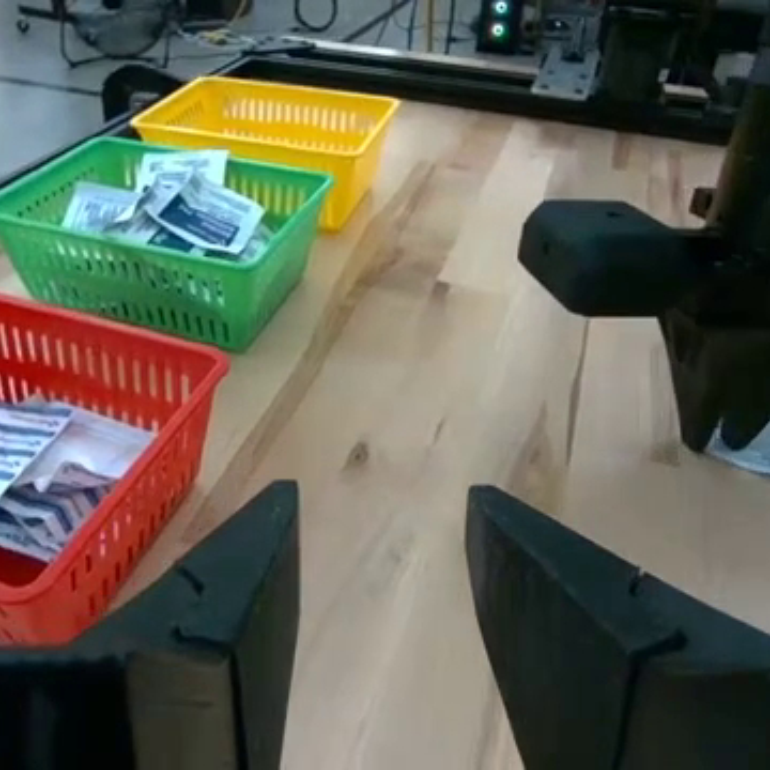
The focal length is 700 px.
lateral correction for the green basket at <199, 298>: left
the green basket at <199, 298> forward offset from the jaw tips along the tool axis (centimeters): 22.0
